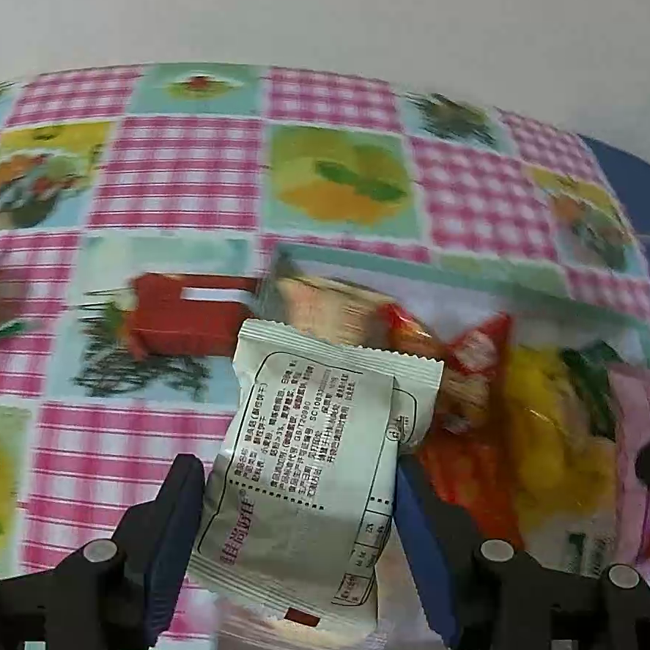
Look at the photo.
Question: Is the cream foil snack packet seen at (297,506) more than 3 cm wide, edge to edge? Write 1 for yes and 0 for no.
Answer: 1

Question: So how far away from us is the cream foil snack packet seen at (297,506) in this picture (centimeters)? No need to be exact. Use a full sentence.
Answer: From the viewpoint of this photo, the cream foil snack packet seen at (297,506) is 11 cm away.

